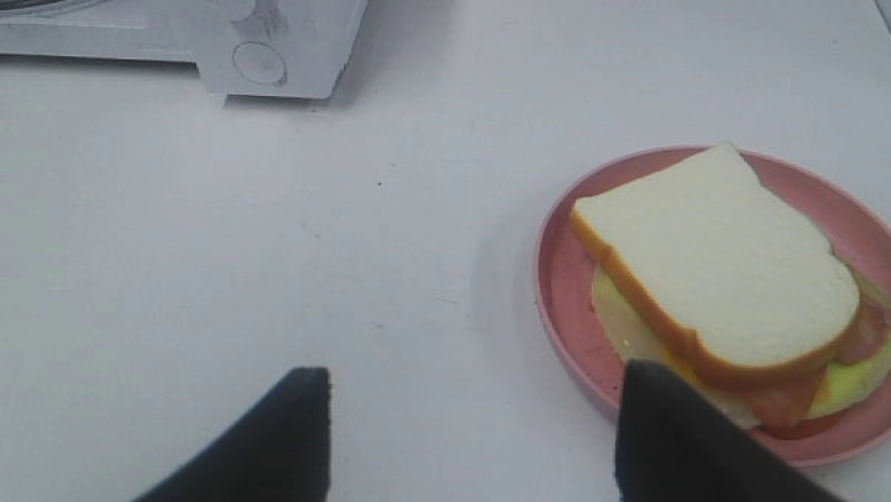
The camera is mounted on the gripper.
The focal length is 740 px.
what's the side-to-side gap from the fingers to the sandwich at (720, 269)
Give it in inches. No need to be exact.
right 5 inches
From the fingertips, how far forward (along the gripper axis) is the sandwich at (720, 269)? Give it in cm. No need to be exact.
around 23 centimeters
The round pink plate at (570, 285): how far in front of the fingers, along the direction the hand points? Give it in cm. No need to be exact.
around 27 centimeters
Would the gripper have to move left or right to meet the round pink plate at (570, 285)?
right
